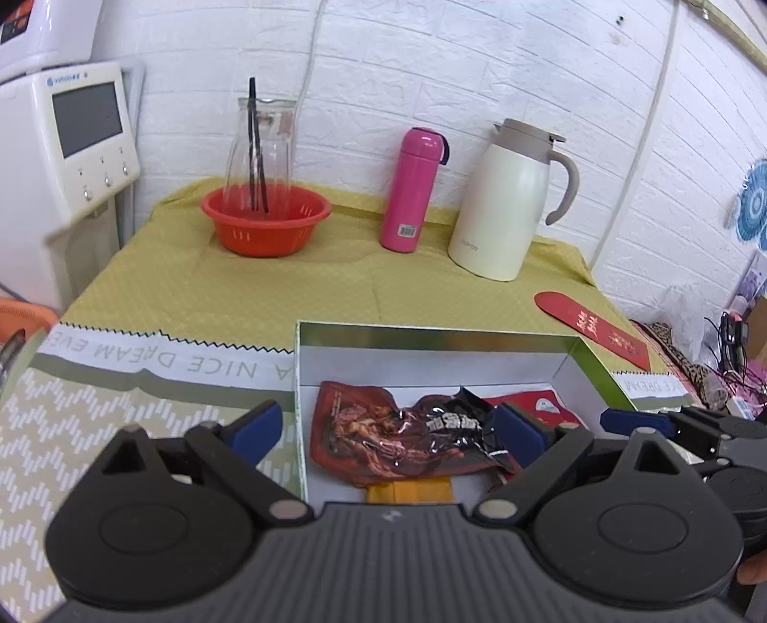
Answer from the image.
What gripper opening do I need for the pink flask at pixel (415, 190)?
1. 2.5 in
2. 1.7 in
1.
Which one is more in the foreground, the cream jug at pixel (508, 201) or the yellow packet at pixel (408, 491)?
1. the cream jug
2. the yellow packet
2.
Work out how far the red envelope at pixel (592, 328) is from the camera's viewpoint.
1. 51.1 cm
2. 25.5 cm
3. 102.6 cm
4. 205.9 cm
1.
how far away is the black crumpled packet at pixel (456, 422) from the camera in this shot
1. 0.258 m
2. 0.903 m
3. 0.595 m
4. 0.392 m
1.
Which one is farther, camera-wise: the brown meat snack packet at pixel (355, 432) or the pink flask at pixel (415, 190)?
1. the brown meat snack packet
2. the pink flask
2.
